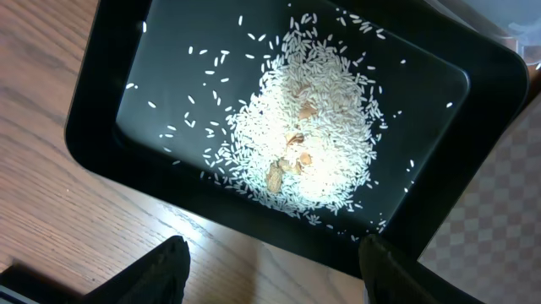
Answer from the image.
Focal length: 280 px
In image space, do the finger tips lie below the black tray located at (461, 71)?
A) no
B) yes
B)
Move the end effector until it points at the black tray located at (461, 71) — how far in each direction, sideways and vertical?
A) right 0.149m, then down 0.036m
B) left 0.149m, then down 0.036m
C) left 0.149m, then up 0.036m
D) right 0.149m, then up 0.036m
D)
